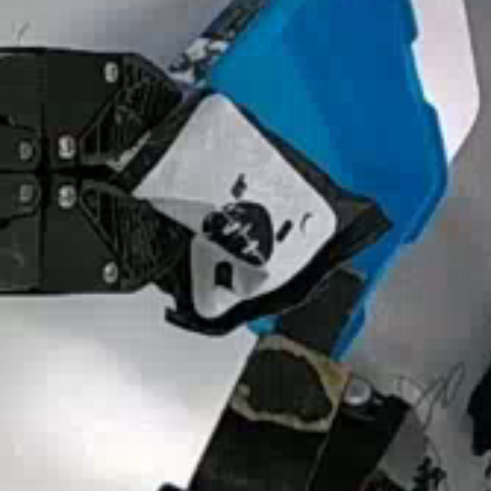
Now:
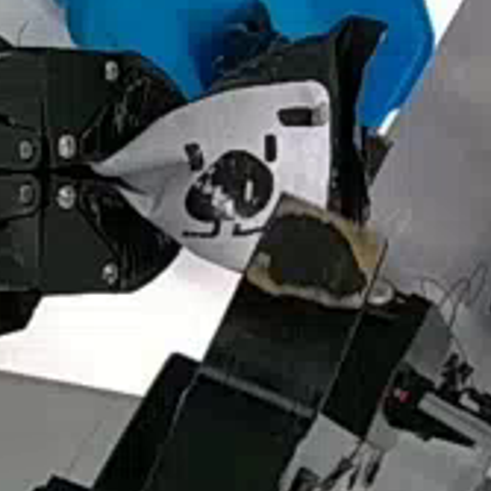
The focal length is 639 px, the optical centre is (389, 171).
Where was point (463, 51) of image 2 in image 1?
hidden
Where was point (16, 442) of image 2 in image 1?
out of view
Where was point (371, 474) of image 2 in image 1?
out of view
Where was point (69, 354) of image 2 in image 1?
out of view
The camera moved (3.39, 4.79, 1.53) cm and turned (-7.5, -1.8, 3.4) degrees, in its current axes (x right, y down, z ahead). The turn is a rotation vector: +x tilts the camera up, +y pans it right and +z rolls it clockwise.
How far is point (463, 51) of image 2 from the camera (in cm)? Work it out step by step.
Match in image 1: hidden, so can't triangulate
Depth ≈ 271.6 cm
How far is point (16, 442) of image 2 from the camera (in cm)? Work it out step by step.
Match in image 1: out of view, so can't triangulate
Depth ≈ 145.9 cm
